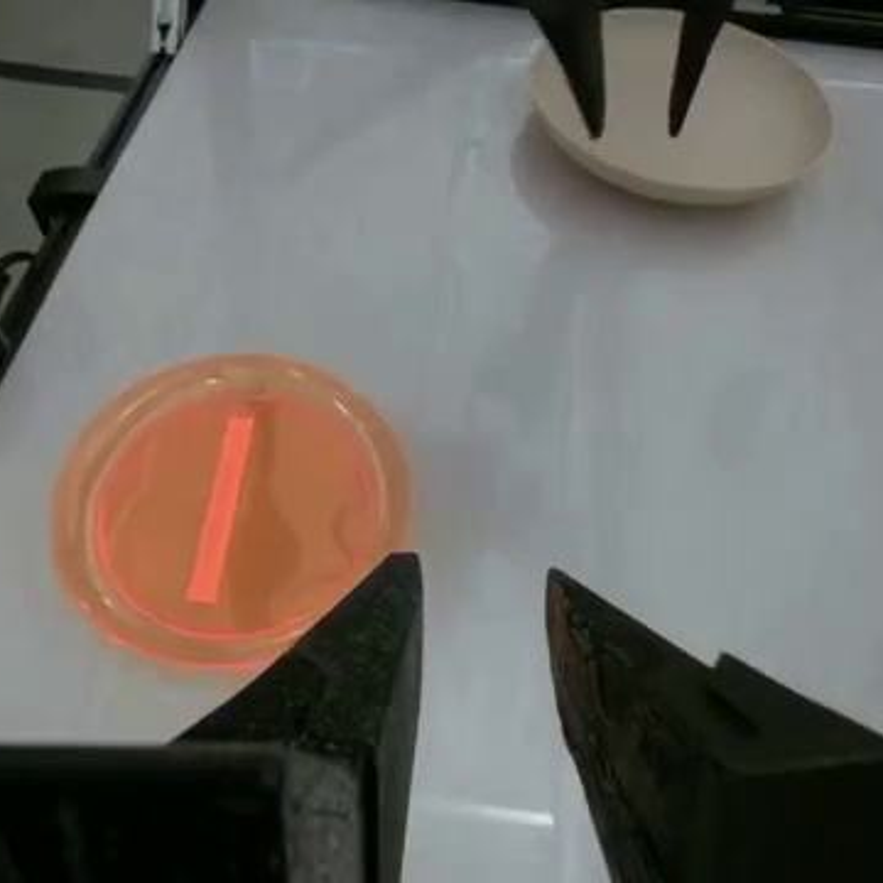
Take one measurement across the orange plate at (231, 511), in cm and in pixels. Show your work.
Actual size ≈ 15.4 cm
Opposite edges: (91, 618), (352, 391)
Apparent size = √((352 − 91)² + (618 − 391)²) = 346 px
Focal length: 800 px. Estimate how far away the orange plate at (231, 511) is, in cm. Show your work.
Distance from the camera = focal length × actual size / apparent size = 800 × 15.4 / 346 = 35.6 cm
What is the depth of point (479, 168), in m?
0.511
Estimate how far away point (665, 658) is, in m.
0.074
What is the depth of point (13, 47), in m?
2.052
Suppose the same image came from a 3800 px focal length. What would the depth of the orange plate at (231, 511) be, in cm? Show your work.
Distance from the camera = focal length × actual size / apparent size = 3800 × 15.4 / 346 = 169.1 cm
